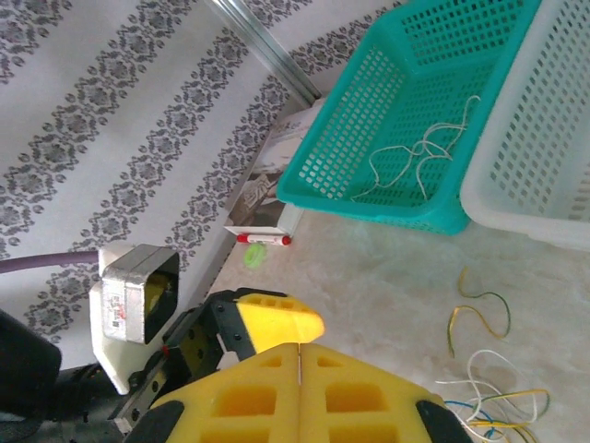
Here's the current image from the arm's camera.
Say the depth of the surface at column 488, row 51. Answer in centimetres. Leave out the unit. 49.5
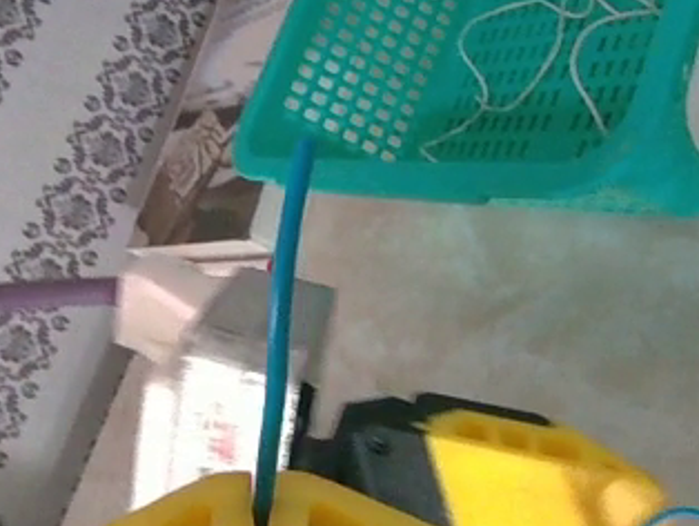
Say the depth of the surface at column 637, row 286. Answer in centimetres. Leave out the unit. 39.5
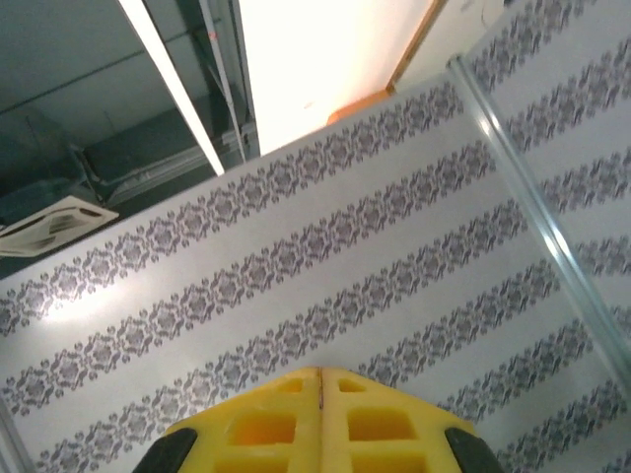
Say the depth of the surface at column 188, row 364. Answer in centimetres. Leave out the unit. 67.5
